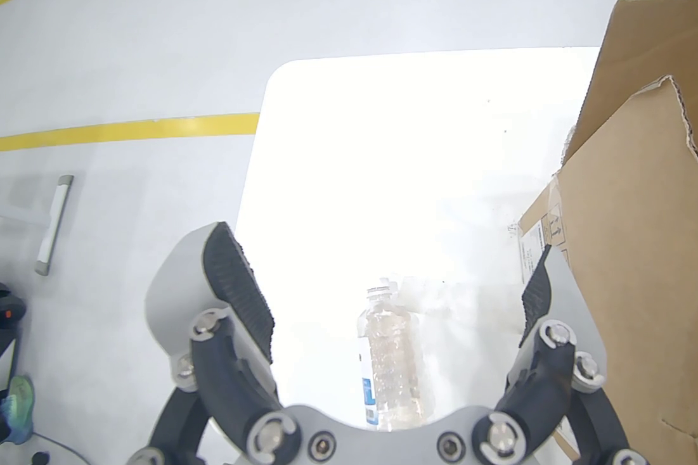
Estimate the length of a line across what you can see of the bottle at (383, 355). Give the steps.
Actual span ≈ 6.6 cm
Edge pixels: (361, 359), (414, 350)
Apparent span = √((414 - 361)² + (359 - 350)²) = 54 px
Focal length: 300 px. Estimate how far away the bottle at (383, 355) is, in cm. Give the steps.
Depth = focal length · actual span / apparent span = 300 · 6.6 / 54 = 36.7 cm
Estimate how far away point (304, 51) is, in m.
1.285
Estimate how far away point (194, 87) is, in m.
1.345
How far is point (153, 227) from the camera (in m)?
1.216
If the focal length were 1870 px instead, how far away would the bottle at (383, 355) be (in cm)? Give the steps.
Depth = focal length · actual span / apparent span = 1870 · 6.6 / 54 = 228.6 cm
